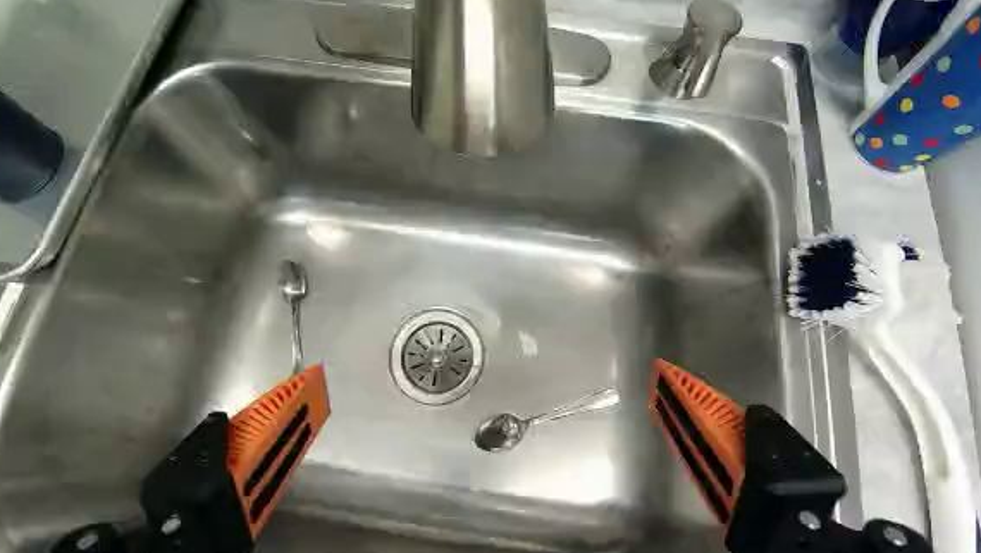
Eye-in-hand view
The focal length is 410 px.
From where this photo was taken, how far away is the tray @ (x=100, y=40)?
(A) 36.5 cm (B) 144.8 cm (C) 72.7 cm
(A)
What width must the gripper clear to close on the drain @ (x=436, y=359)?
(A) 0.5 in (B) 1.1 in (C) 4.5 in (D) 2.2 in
(C)
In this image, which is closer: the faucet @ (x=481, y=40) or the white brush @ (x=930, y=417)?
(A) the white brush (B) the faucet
(B)
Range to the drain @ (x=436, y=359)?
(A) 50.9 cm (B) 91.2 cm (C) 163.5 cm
(A)
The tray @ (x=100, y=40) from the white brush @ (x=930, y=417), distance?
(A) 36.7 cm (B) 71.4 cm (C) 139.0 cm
(B)
